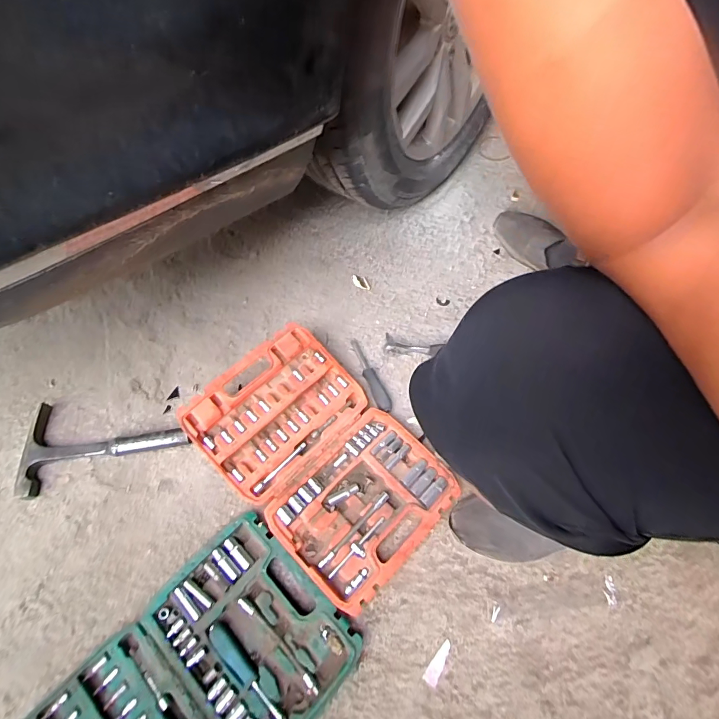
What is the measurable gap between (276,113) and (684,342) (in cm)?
41.3

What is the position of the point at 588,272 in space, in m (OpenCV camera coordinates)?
(0.139, -0.052, 0.250)

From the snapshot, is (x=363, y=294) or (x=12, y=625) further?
(x=363, y=294)

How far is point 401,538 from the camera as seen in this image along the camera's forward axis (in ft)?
2.091

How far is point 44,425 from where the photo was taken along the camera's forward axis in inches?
26.83

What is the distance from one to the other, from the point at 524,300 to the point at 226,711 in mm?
623

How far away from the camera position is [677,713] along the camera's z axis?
540 mm

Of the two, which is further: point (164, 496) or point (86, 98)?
point (164, 496)

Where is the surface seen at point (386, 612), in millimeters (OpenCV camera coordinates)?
(39, 358, 587)

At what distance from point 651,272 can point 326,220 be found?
2.595 feet

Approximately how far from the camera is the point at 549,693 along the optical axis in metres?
0.546

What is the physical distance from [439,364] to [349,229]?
0.694 meters

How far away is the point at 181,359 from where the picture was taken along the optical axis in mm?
758

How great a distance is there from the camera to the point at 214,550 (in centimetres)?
60.2

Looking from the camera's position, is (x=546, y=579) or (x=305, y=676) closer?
(x=305, y=676)

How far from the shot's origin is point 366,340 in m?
0.782

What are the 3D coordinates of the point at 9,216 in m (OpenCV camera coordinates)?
(-0.289, -0.118, 0.342)

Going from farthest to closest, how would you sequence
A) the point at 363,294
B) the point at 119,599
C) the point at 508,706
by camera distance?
the point at 363,294 > the point at 119,599 > the point at 508,706

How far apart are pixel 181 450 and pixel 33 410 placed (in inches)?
10.41

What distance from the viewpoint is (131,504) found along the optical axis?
651 mm

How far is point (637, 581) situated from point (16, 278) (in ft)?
2.825

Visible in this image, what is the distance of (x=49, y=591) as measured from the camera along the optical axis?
1.912 ft

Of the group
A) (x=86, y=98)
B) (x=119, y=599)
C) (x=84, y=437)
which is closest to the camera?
(x=86, y=98)
